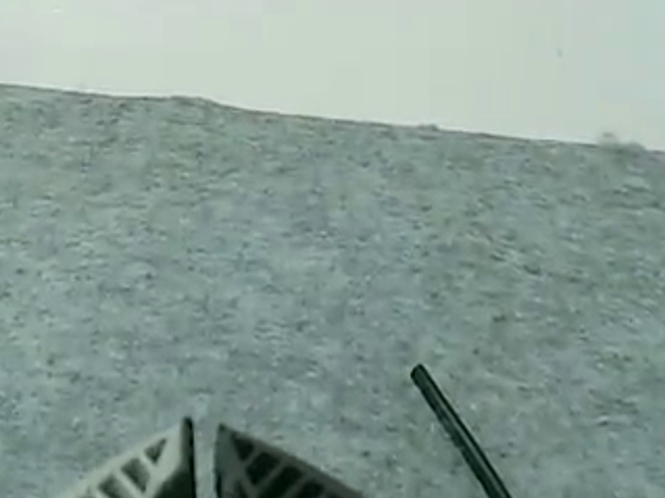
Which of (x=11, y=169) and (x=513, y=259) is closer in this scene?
(x=513, y=259)

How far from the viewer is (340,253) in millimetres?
338

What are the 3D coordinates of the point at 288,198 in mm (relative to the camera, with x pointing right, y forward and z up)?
(-17, 367, 20)

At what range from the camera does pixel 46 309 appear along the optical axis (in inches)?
11.66

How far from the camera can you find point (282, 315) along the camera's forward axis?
12.00 inches

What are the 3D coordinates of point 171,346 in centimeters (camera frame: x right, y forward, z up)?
(-4.9, 28.6, -3.0)

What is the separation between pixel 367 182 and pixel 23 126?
5.91 inches

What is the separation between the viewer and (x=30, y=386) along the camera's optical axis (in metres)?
0.266

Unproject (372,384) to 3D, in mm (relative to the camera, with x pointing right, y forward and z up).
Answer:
(12, 281, -41)

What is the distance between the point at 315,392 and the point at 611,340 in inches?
4.01

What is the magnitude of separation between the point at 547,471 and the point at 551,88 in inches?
8.25

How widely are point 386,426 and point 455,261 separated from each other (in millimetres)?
92

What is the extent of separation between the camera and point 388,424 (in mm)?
267

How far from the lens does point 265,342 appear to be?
0.292 metres

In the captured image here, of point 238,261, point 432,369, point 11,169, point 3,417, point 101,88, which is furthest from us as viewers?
point 101,88

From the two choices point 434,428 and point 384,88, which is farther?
point 384,88

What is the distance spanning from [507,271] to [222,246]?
10.2 cm

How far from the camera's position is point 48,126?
0.403 meters

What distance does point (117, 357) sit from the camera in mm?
280

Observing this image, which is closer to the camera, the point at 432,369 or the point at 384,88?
the point at 432,369

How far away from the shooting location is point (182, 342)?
28.8 centimetres

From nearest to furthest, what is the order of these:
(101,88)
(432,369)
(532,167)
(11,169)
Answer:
1. (432,369)
2. (11,169)
3. (532,167)
4. (101,88)

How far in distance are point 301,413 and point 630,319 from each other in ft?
0.403
